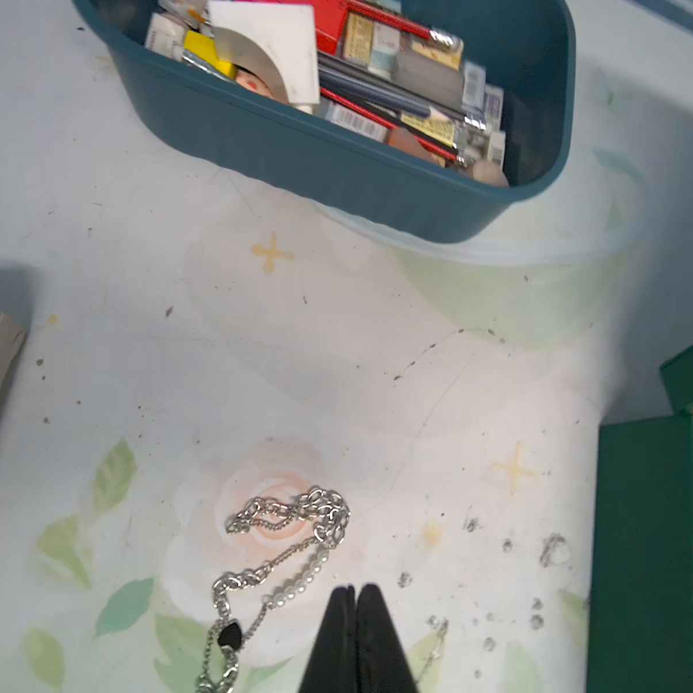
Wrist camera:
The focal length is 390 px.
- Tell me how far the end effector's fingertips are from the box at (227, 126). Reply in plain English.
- Measured from the fingertips, the box at (227, 126) is 0.189 m away.
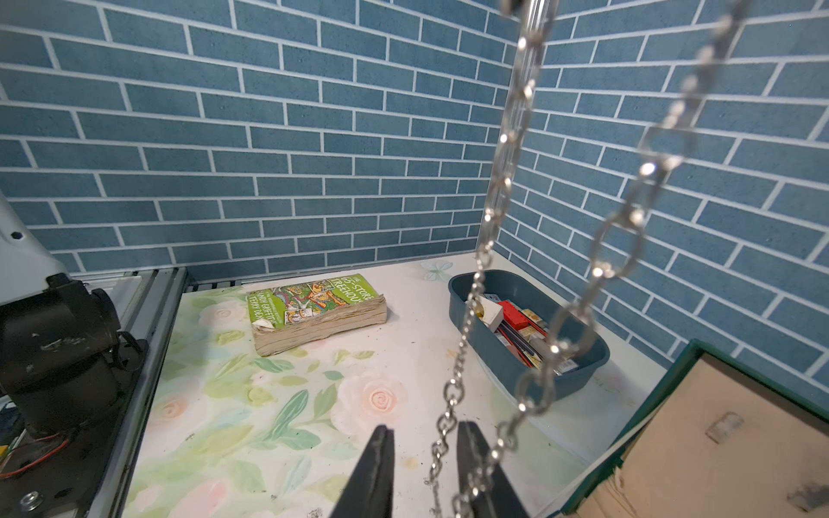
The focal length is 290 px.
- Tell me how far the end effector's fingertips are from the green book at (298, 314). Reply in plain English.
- Measured from the fingertips, the green book at (298, 314) is 0.393 m away.
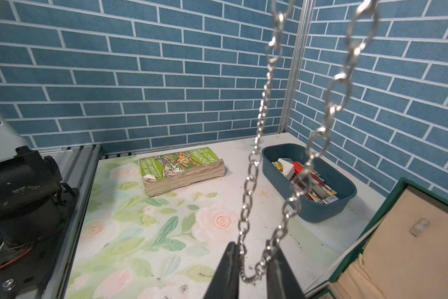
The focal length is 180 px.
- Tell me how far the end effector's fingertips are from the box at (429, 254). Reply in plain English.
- Measured from the fingertips, the box at (429, 254) is 0.239 m away.
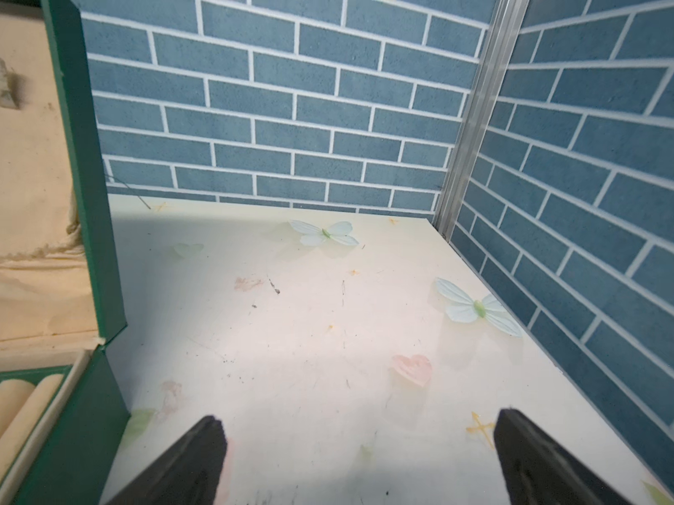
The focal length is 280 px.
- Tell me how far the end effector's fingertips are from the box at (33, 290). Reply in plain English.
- Measured from the fingertips, the box at (33, 290) is 0.184 m away.
